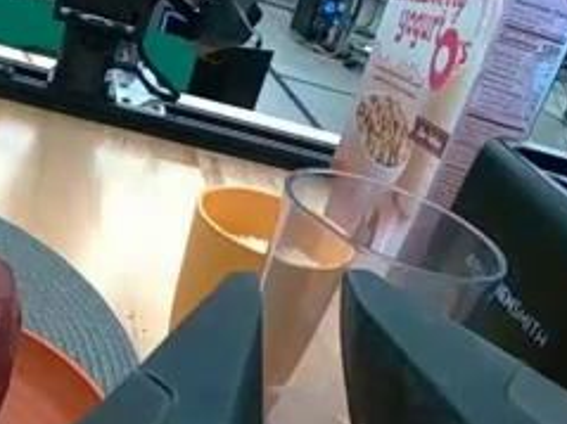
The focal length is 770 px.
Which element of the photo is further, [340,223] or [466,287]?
[340,223]

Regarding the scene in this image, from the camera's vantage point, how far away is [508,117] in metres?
0.495

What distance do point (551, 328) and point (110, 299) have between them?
237 millimetres

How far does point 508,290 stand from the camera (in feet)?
1.218

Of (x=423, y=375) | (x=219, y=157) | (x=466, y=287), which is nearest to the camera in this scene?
(x=423, y=375)

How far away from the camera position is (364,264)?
0.236 m

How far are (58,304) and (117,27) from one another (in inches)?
14.90

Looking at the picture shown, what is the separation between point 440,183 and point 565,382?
20.6cm

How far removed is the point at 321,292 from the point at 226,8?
36.7cm

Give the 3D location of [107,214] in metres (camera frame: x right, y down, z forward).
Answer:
(-0.127, 0.001, 0.544)

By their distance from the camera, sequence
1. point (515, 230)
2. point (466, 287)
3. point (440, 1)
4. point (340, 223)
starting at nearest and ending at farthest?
point (466, 287) → point (340, 223) → point (515, 230) → point (440, 1)

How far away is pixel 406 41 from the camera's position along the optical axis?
0.602 meters

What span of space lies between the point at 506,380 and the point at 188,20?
53.3cm

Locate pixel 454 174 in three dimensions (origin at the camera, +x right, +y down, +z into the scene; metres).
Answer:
(0.109, -0.025, 0.508)

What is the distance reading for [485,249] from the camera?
288 mm

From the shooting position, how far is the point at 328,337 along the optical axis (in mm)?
253

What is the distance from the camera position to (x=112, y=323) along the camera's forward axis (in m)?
0.414

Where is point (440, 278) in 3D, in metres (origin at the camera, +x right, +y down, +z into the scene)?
(0.047, 0.020, 0.238)

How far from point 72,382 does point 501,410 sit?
277 millimetres

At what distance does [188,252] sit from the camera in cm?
35.9

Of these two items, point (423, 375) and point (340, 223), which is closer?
point (423, 375)

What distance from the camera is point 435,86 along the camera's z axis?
53.9 cm
